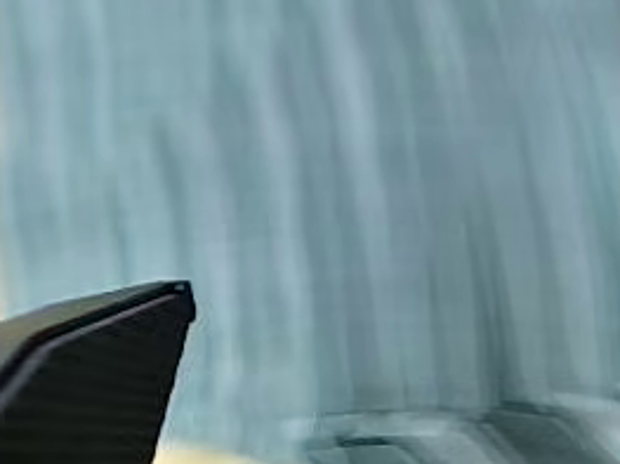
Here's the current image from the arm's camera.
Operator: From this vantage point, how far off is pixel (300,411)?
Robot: The depth is 22.4 centimetres.
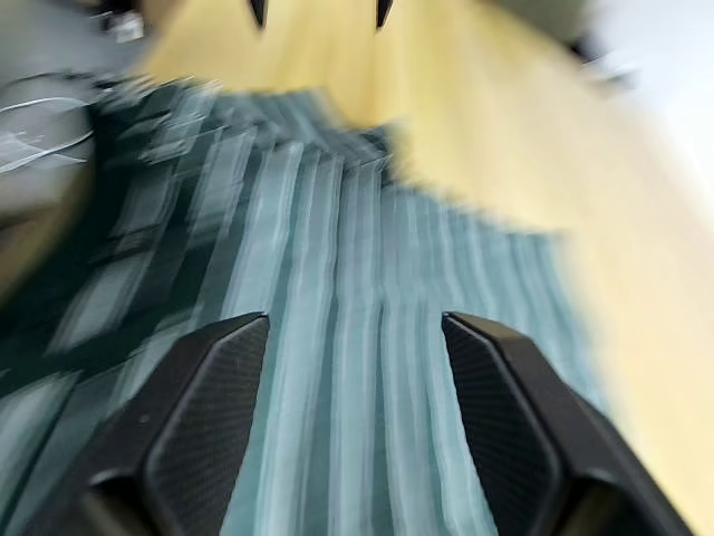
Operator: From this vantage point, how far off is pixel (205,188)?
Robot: The depth is 22.5 centimetres.
